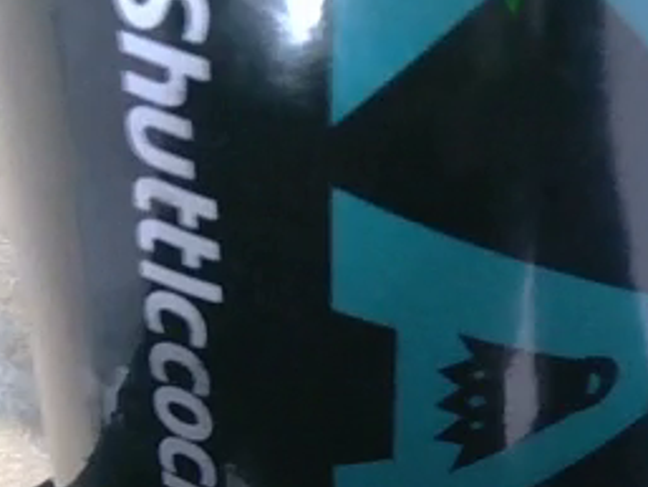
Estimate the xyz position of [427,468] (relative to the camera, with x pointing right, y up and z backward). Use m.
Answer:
(0.008, -0.016, -0.079)

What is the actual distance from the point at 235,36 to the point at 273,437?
0.029m

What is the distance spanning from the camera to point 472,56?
0.066 m

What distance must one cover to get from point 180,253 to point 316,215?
10 mm

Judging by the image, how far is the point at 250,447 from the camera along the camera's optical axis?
80 mm

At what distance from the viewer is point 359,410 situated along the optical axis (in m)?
0.077

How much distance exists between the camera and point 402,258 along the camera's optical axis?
72mm

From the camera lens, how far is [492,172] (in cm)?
6.9

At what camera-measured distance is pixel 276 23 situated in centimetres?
6.6

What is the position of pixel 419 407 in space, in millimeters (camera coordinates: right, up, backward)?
(7, -12, -77)

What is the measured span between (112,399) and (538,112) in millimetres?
40

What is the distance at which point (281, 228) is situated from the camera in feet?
0.235

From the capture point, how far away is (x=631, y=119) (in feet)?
0.228

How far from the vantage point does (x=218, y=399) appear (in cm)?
7.9

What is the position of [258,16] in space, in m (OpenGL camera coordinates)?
(-0.004, 0.013, -0.066)
